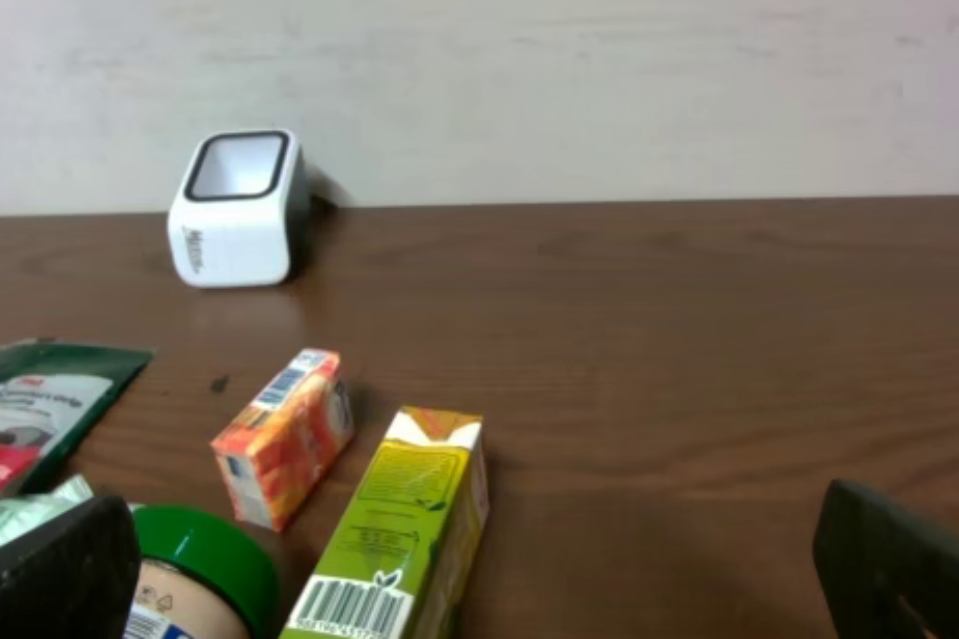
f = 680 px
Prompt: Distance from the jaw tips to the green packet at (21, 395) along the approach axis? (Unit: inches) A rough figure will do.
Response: It's 10 inches.

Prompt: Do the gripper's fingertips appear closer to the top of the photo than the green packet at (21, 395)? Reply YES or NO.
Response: NO.

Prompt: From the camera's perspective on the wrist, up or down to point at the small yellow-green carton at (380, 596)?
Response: The gripper should go down.

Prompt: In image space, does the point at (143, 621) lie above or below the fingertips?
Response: The point at (143, 621) appears below the fingertips in the photo.

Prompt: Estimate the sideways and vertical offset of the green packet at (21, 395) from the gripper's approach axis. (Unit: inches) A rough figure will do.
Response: Go 10 inches to the left and 5 inches down.

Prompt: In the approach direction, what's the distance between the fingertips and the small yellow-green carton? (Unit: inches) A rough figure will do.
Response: 3 inches from the fingertips.

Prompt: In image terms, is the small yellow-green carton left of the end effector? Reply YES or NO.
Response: YES.

